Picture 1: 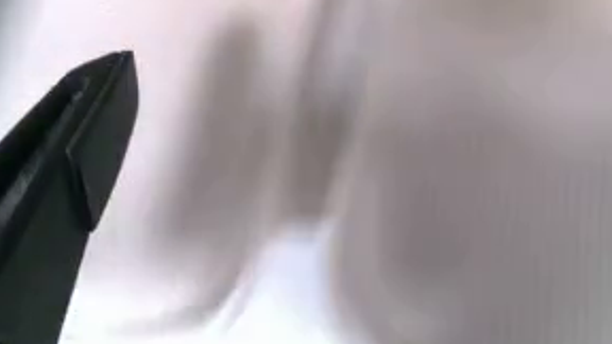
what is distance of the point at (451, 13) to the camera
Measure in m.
around 0.178 m
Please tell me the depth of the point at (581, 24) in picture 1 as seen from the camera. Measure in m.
around 0.176 m
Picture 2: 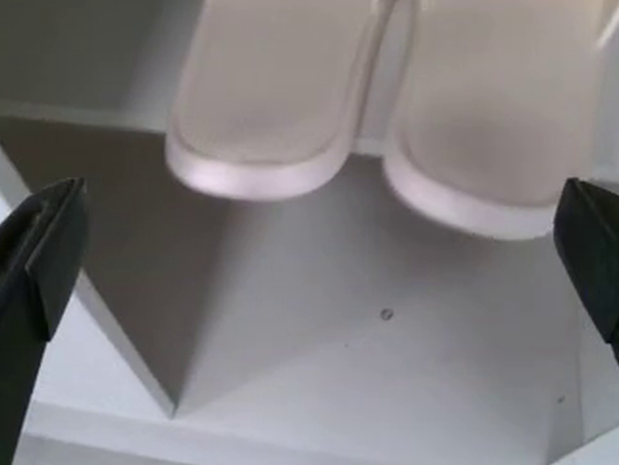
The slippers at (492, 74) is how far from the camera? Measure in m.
around 0.255 m
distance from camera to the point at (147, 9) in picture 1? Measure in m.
around 0.181 m
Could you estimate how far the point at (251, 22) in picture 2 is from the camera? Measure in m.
around 0.262 m
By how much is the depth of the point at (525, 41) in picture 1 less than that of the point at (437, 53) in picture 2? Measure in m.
0.082 m
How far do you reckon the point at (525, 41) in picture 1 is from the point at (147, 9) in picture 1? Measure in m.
around 0.099 m
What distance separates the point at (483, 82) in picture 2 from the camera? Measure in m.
around 0.254 m
